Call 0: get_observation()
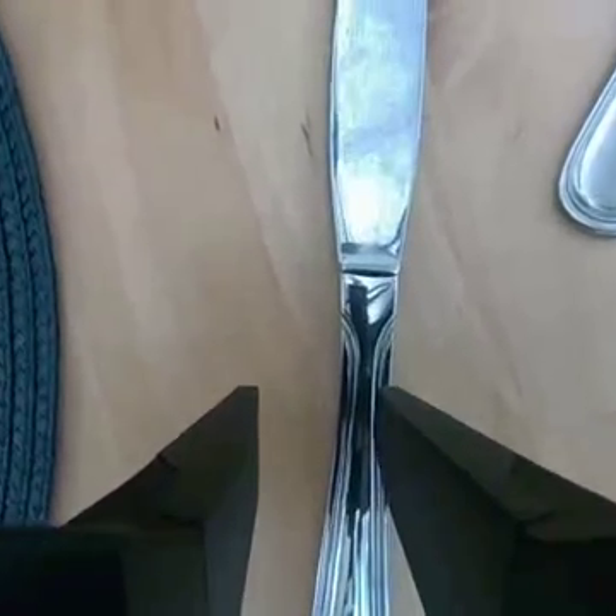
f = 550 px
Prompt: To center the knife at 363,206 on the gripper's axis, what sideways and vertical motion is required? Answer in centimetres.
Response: 1.0 right, 3.6 up

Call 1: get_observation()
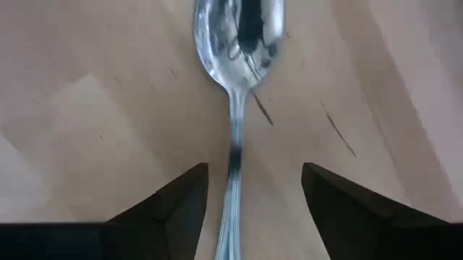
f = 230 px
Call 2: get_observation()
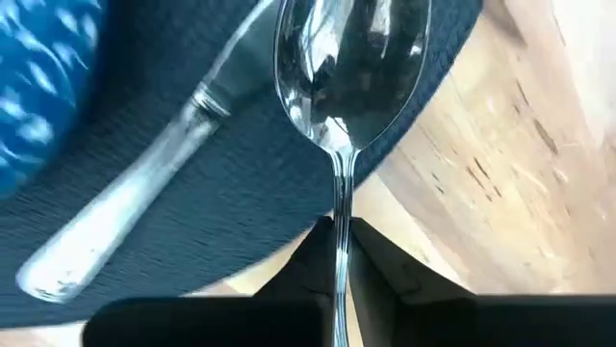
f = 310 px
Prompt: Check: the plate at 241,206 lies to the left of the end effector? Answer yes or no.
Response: yes

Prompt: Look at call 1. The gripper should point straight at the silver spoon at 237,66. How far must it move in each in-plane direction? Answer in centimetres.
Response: 0.9 left, 4.7 up

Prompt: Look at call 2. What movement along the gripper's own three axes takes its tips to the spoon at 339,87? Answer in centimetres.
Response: 0.1 left, 4.7 up, 0.8 forward

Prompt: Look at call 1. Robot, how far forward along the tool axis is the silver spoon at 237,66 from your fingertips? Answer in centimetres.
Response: 1.0

